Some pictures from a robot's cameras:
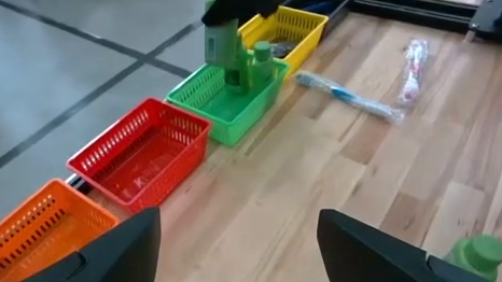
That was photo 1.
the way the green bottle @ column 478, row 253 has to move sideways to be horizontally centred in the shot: left.
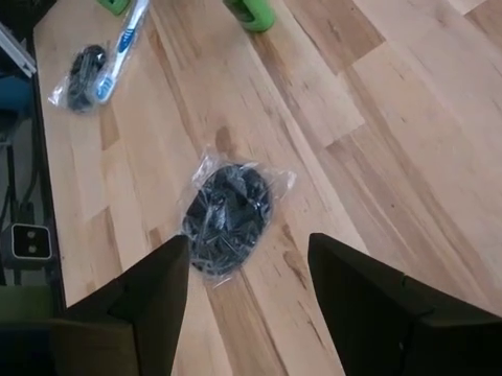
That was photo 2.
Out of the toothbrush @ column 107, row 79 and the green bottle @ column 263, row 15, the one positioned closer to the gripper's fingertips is the green bottle.
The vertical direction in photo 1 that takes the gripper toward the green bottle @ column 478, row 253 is down.
